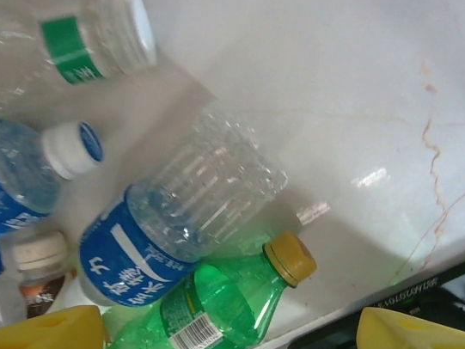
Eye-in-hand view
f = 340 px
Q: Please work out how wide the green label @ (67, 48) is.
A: 1.9 cm
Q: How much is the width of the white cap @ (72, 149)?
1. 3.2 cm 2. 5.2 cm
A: 1.
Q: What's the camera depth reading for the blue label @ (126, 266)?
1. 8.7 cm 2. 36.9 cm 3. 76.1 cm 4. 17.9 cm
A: 4.
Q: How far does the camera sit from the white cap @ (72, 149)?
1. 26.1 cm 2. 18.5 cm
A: 2.
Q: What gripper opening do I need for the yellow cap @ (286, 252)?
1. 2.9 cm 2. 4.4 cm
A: 1.
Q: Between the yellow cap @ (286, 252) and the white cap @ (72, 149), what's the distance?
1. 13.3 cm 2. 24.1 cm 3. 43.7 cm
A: 1.
